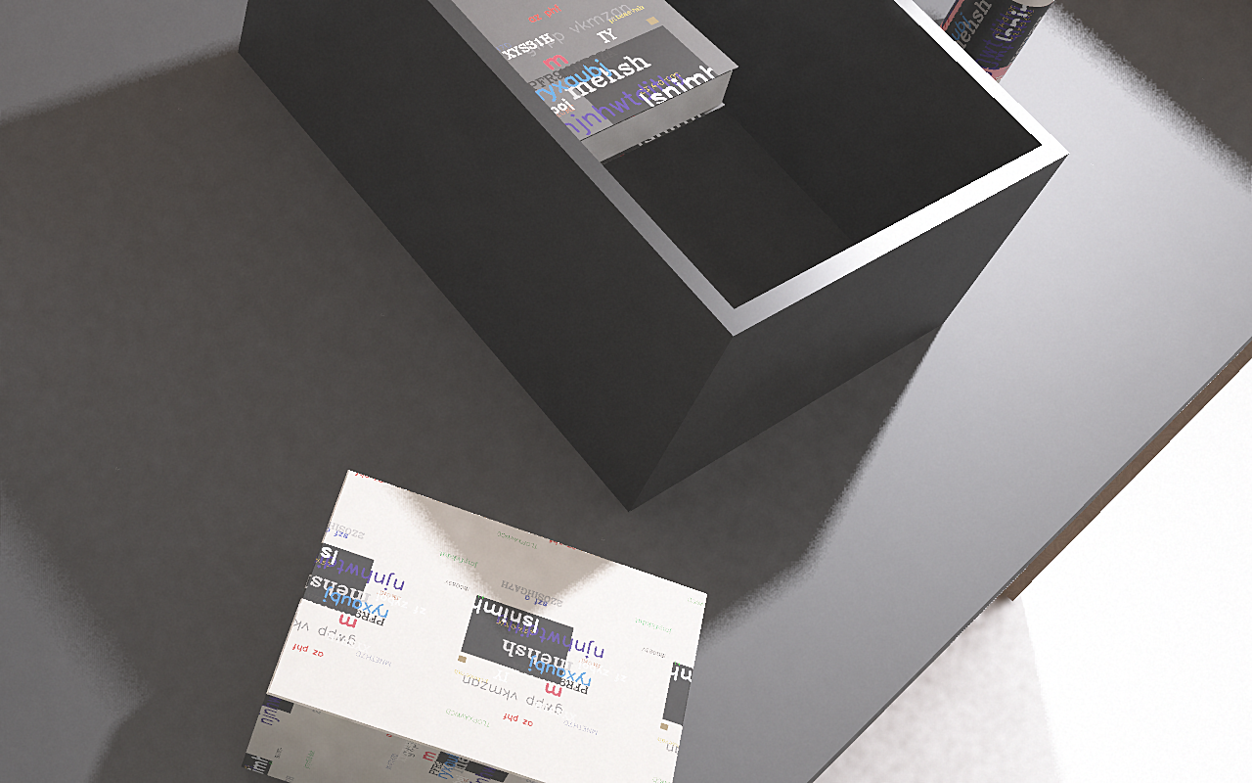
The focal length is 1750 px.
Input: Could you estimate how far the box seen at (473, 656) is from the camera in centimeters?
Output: 82.9 cm
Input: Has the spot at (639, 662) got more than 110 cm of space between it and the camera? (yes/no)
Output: No
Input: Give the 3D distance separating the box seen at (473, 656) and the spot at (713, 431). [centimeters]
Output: 23.1 cm
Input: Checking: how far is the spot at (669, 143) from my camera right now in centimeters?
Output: 119.8 cm
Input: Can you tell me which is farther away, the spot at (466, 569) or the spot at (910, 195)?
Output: The spot at (910, 195)
